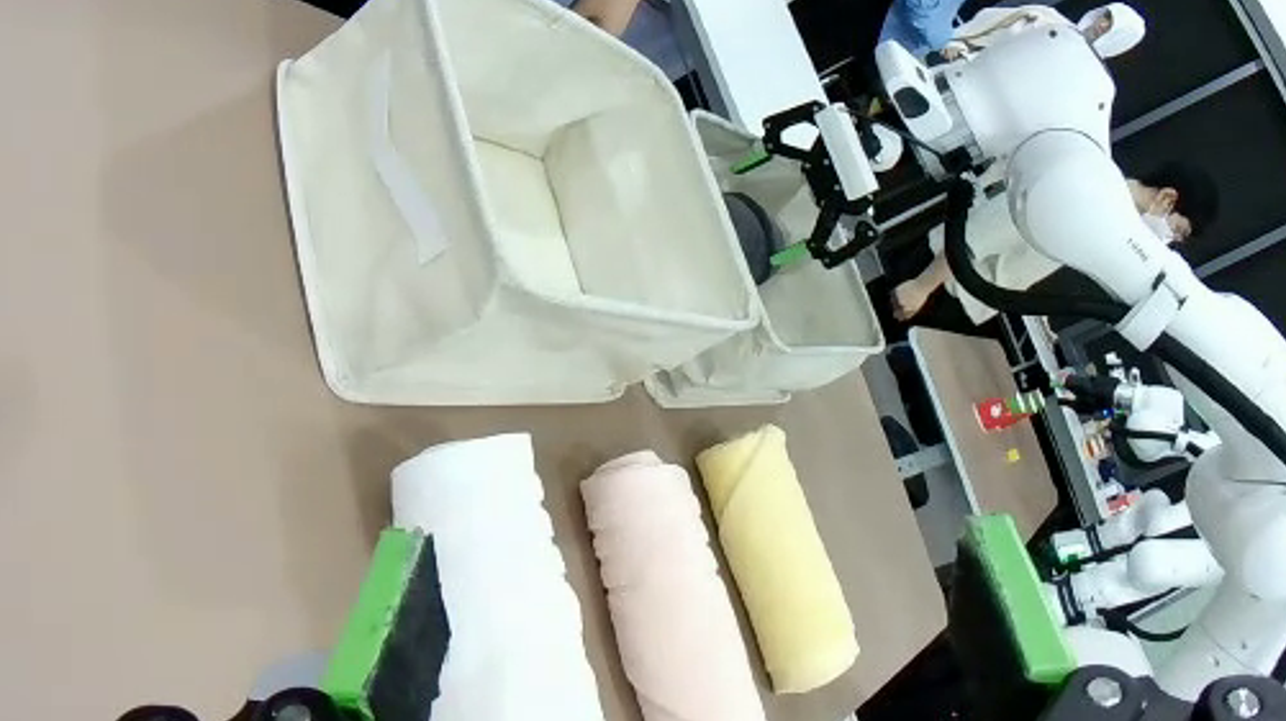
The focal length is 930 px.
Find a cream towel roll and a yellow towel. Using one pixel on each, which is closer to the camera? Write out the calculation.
Cream towel roll: at (678, 635), depth ≈ 54.3 cm
Yellow towel: at (781, 570), depth ≈ 69.5 cm
Depths: 54.3 < 69.5
Closer to the camera: cream towel roll
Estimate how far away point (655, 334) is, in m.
0.556
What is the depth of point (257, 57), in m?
0.511
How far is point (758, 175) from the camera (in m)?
0.916
